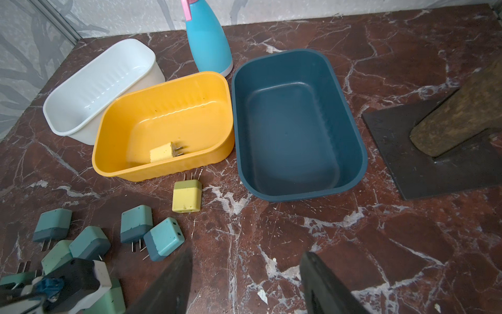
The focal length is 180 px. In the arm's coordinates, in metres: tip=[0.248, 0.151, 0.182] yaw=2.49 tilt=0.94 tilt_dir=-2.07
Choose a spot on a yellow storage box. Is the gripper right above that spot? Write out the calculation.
Yellow storage box: pixel (180, 112)
Going straight down, the gripper lands at: (270, 254)
Error right in the image ≈ -0.181 m
Error up in the image ≈ 0.253 m
Image right, in the arm's axes = (cos(yaw), sin(yaw)) = (cos(2.49), sin(2.49)) = (-0.795, 0.606)
Image up, in the arm's axes = (-sin(yaw), cos(yaw)) = (-0.606, -0.795)
Move = error right × image right + error up × image up = -0.181 × (-0.795, 0.606) + 0.253 × (-0.606, -0.795) = (-0.009, -0.311) m
Goal = tip + move = (0.248, 0.151) + (-0.009, -0.311) = (0.239, -0.160) m
Length of the move = √((-0.009)² + (-0.311)²) = 0.311 m
Lined up (within 0.02 m)? 0.311 ≥ 0.02, so no
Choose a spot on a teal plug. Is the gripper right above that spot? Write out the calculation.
Teal plug: pixel (91, 244)
Going straight down, the gripper lands at: (270, 254)
Error right in the image ≈ -0.275 m
Error up in the image ≈ 0.009 m
Image right, in the arm's axes = (cos(yaw), sin(yaw)) = (cos(2.49), sin(2.49)) = (-0.795, 0.606)
Image up, in the arm's axes = (-sin(yaw), cos(yaw)) = (-0.606, -0.795)
Move = error right × image right + error up × image up = -0.275 × (-0.795, 0.606) + 0.009 × (-0.606, -0.795) = (0.213, -0.174) m
Goal = tip + move = (0.248, 0.151) + (0.213, -0.174) = (0.461, -0.023) m
Length of the move = √(0.213² + (-0.174)²) = 0.275 m
Lined up (within 0.02 m)? 0.275 ≥ 0.02, so no
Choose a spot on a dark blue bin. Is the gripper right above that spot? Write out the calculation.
Dark blue bin: pixel (302, 157)
Going straight down, the gripper lands at: (270, 254)
Error right in the image ≈ 0.060 m
Error up in the image ≈ 0.136 m
Image right, in the arm's axes = (cos(yaw), sin(yaw)) = (cos(2.49), sin(2.49)) = (-0.795, 0.606)
Image up, in the arm's axes = (-sin(yaw), cos(yaw)) = (-0.606, -0.795)
Move = error right × image right + error up × image up = 0.060 × (-0.795, 0.606) + 0.136 × (-0.606, -0.795) = (-0.130, -0.072) m
Goal = tip + move = (0.248, 0.151) + (-0.130, -0.072) = (0.118, 0.079) m
Length of the move = √((-0.130)² + (-0.072)²) = 0.149 m
Lined up (within 0.02 m)? 0.149 ≥ 0.02, so no
